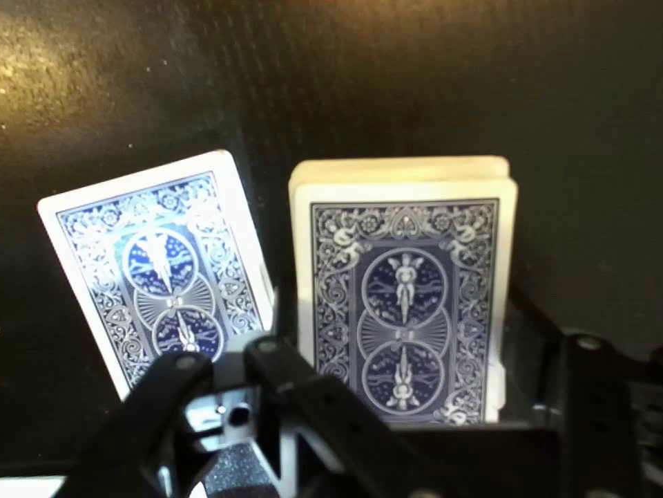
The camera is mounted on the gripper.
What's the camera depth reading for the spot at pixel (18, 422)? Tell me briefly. About 0.186 m.
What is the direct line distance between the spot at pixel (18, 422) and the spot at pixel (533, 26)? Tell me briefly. approx 0.223 m
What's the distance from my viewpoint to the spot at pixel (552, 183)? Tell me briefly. It's about 0.164 m away.
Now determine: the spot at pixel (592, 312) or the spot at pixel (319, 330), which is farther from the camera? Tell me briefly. The spot at pixel (592, 312), it's more distant.
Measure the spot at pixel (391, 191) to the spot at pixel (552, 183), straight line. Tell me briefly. Just about 0.057 m.
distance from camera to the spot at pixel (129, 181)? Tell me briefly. The spot at pixel (129, 181) sits about 0.159 m away.
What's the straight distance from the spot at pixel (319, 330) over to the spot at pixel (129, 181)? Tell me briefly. Approximately 0.077 m.
